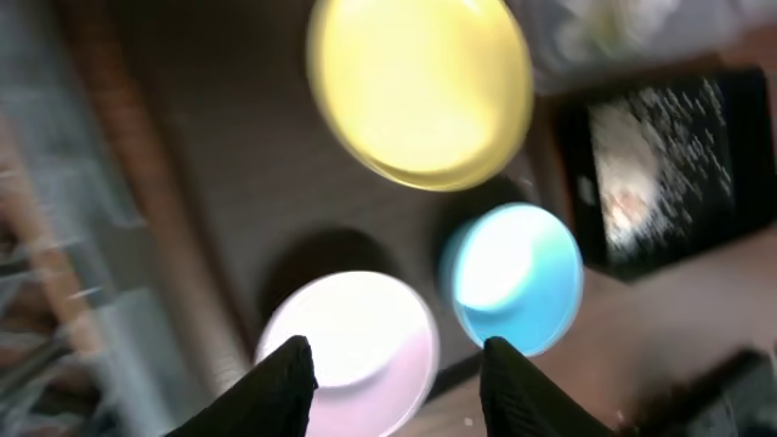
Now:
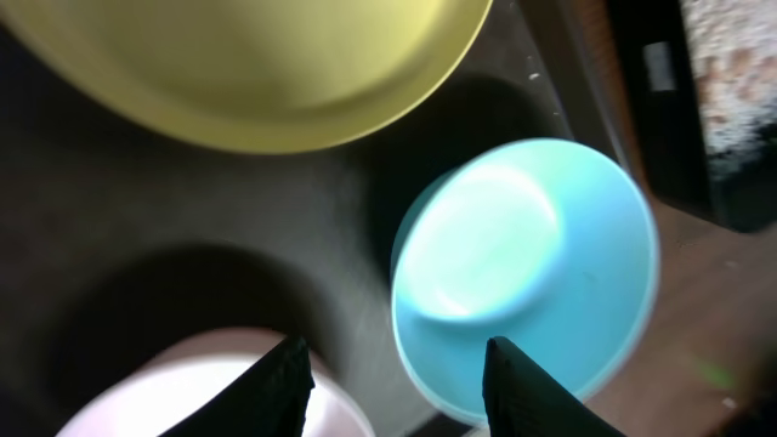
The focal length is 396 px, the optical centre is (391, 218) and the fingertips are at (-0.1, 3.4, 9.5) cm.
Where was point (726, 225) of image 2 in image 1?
[615, 276]
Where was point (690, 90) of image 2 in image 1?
[599, 203]
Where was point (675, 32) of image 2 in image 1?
[592, 174]
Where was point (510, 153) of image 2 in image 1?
[517, 211]
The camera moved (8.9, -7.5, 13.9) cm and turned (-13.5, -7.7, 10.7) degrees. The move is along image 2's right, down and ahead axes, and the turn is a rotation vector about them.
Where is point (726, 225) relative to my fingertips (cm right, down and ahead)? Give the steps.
Match in image 1: (615, 276)
Lens distortion: small
Corrected for the turn = (615, 276) rotated by (13.5, 7.7, -10.7) degrees = (692, 131)
Disparity in y = 131 - 225 = -94 px
Pixels from centre = 131 - 218 = -87 px
Depth = (focal length × move down - pixels from centre × move ahead) / disparity = (396 × (-7.5) - (-87) × 13.9) / (-94) = (-2970 - (-1209.3)) / (-94) = -1760.7 / (-94) = 18.7 cm
Right of the camera ≈ 16.1 cm
Down from the camera ≈ 0.3 cm
Offset = (right, down, depth) - fingertips = (16.1, 0.3, 18.7) - (-0.1, 3.4, 9.5) = (16.2, -3.1, 9.2) cm
Would the fingertips close on that exact spot? no
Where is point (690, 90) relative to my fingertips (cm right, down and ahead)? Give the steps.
Match in image 1: (599, 203)
Lens distortion: small
Corrected for the turn = (599, 203) rotated by (13.5, 7.7, -10.7) degrees = (669, 51)
Disparity in y = 51 - 90 = -39 px
Pixels from centre = 51 - 218 = -167 px
Depth = (focal length × move down - pixels from centre × move ahead) / disparity = (396 × (-7.5) - (-167) × 13.9) / (-39) = (-2970 - (-2321.3)) / (-39) = -648.7 / (-39) = 16.6 cm
Right of the camera ≈ 12.7 cm
Down from the camera ≈ -5.5 cm
Offset = (right, down, depth) - fingertips = (12.7, -5.5, 16.6) - (-0.1, 3.4, 9.5) = (12.8, -8.9, 7.1) cm
Would the fingertips close on that exact spot? no
